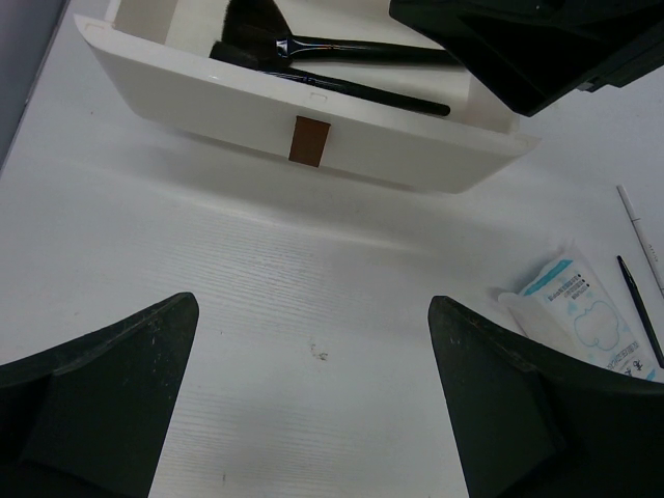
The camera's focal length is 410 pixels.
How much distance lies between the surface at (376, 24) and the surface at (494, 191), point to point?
18.8cm
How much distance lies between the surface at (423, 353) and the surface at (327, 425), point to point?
10.1cm
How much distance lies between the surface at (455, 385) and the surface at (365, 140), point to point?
16.6cm
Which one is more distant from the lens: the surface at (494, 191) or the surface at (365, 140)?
the surface at (494, 191)
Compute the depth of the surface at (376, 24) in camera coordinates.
31.1cm
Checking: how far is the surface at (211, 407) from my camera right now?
31.5cm
